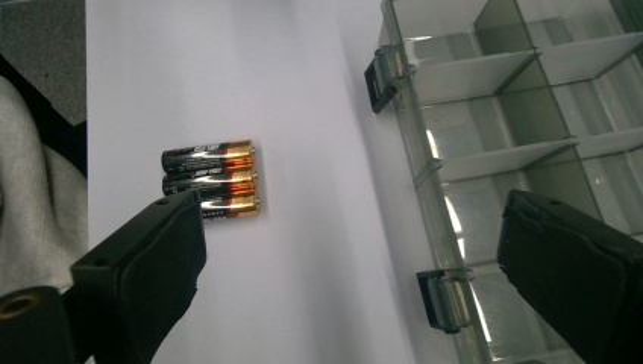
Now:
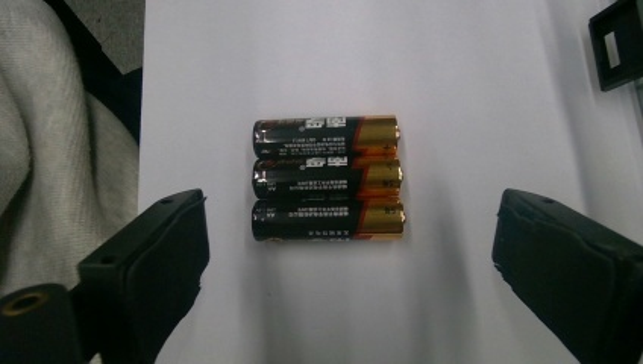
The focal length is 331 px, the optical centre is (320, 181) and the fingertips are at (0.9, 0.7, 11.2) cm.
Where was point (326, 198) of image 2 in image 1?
[208, 193]
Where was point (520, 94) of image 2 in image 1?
[332, 119]
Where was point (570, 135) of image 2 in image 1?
[363, 141]
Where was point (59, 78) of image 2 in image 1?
[21, 135]
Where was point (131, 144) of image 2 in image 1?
[81, 180]
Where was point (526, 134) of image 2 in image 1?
[337, 143]
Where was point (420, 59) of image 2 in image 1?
[271, 103]
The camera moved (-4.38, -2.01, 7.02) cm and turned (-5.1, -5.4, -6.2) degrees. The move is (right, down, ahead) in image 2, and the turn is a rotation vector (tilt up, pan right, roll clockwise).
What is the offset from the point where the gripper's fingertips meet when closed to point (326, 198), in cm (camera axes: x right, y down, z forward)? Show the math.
Match in image 1: (208, 193)
Lens distortion: small
Corrected for the turn = (208, 193) rotated by (5.1, 5.4, 6.2) degrees = (242, 153)
Parallax in x = 242 - 326 = -84 px
Pixels from centre = 242 - 320 = -78 px
Depth = (focal length * move right - pixels from centre * move ahead) / parallax = (331 * (-4.38) - (-78) * 7.02) / (-84) = (-1449.78 - (-547.56)) / (-84) = -902.22 / (-84) = 10.7 cm
Right of the camera = (x - centre x) * depth / focal length = (326 - 320) * 10.7 / 331 = 0.2 cm
Down from the camera = (y - centre y) * depth / focal length = (198 - 181) * 10.7 / 331 = 0.5 cm
Offset = (right, down, depth) - fingertips = (0.2, 0.5, 10.7) - (0.9, 0.7, 11.2) = (-0.7, -0.2, -0.5) cm
Between the fingers? yes
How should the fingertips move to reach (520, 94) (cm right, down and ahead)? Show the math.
Match in image 1: (332, 119)
Lens distortion: small
Corrected for the turn = (332, 119) rotated by (5.1, 5.4, 6.2) degrees = (372, 91)
Parallax in x = 372 - 520 = -148 px
Pixels from centre = 372 - 320 = 52 px
Depth = (focal length * move right - pixels from centre * move ahead) / parallax = (331 * (-4.38) - 52 * 7.02) / (-148) = (-1449.78 - 365.04) / (-148) = -1814.82 / (-148) = 12.3 cm
Right of the camera = (x - centre x) * depth / focal length = (520 - 320) * 12.3 / 331 = 7.4 cm
Down from the camera = (y - centre y) * depth / focal length = (94 - 181) * 12.3 / 331 = -3.2 cm
Offset = (right, down, depth) - fingertips = (7.4, -3.2, 12.3) - (0.9, 0.7, 11.2) = (6.5, -3.9, 1.1) cm
Between the fingers? no
